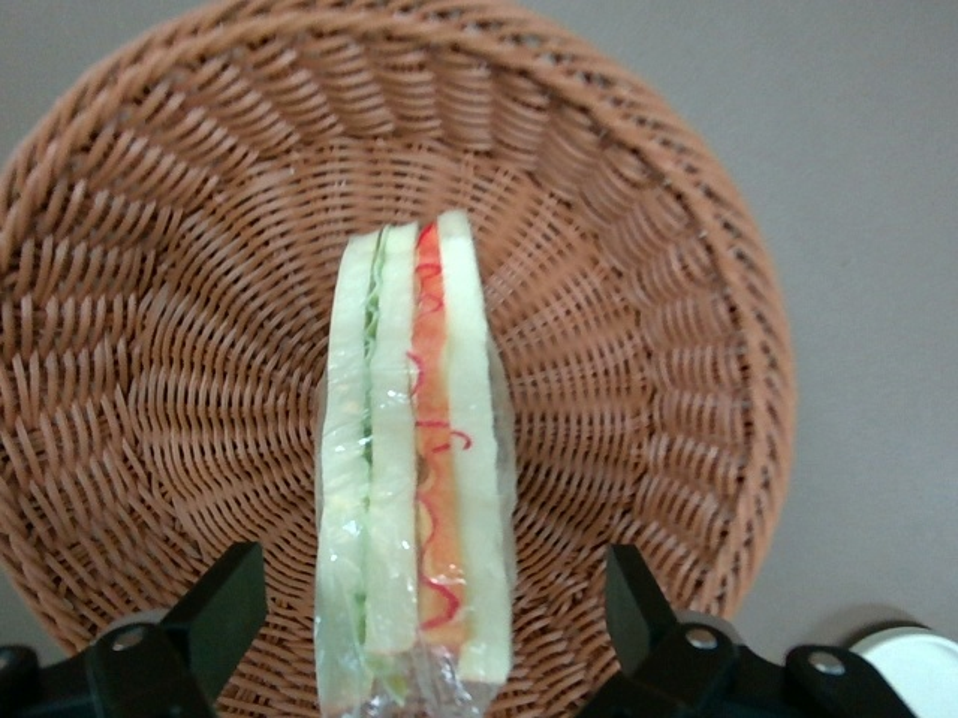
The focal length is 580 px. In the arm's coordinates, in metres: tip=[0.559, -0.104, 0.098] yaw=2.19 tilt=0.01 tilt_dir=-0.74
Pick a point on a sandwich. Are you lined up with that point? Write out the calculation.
Sandwich: at (415, 492)
Going straight down, the gripper lands at: (440, 552)
Gap right in the image ≈ -0.005 m
Gap up in the image ≈ 0.022 m
Image right, in the arm's axes = (cos(yaw), sin(yaw)) = (cos(2.19), sin(2.19)) = (-0.580, 0.814)
Image up, in the arm's axes = (-sin(yaw), cos(yaw)) = (-0.814, -0.580)
Move = gap right × image right + gap up × image up = -0.005 × (-0.580, 0.814) + 0.022 × (-0.814, -0.580) = (-0.015, -0.017) m
Goal = tip + move = (0.559, -0.104) + (-0.015, -0.017) = (0.544, -0.121) m
Length of the move = √((-0.015)² + (-0.017)²) = 0.023 m
Lined up (within 0.02 m)? 0.023 ≥ 0.02, so no
